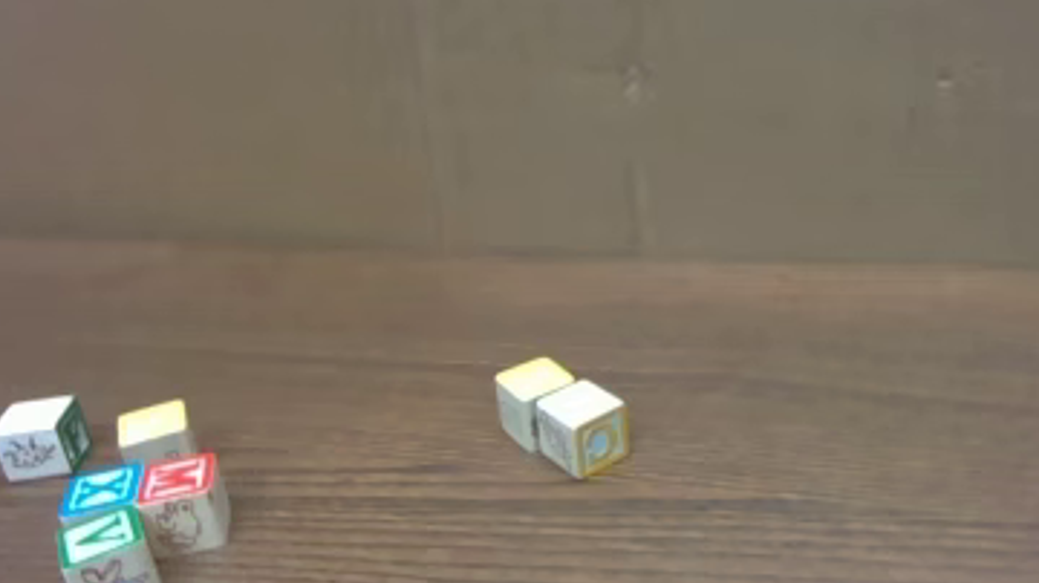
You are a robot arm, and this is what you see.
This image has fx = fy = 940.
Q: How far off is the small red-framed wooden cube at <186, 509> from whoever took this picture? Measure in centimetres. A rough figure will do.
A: 39 centimetres.
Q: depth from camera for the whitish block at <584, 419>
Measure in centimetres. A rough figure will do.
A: 42 centimetres.
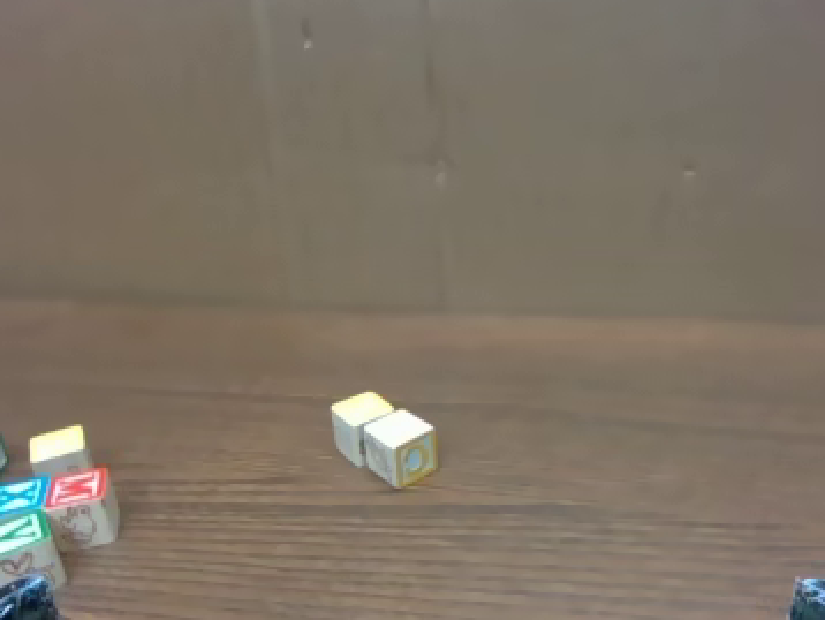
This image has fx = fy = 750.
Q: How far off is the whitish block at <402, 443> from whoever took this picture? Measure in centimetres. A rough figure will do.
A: 42 centimetres.
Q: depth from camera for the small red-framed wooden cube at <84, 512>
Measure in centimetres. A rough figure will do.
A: 39 centimetres.
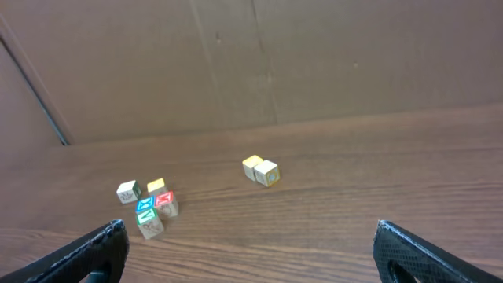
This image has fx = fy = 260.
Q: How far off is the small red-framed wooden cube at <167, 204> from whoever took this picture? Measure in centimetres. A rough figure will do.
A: 41 centimetres.
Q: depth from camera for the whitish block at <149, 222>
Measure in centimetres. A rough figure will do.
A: 38 centimetres.
